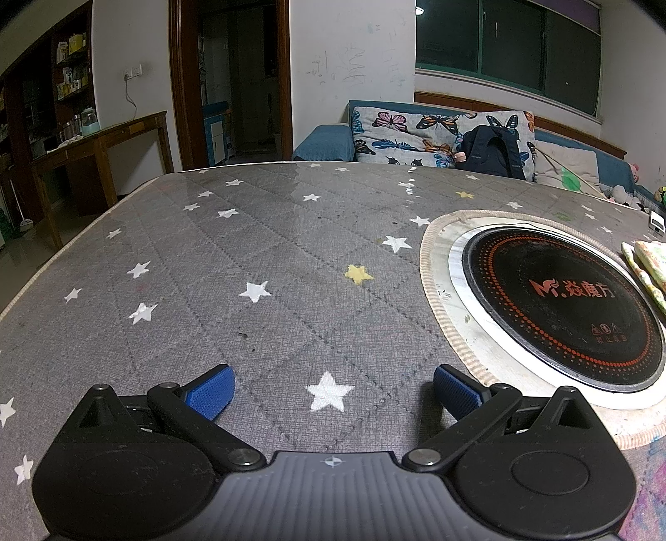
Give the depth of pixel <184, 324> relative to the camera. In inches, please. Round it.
Looks like 7 inches.

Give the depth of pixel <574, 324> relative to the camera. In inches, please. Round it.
Looks like 7 inches.

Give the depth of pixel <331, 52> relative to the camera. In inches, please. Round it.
Looks like 53 inches.

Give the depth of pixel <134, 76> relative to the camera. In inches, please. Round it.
Looks like 54 inches.

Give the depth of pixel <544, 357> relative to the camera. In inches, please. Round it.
Looks like 6 inches.

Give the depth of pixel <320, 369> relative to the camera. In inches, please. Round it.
Looks like 6 inches.

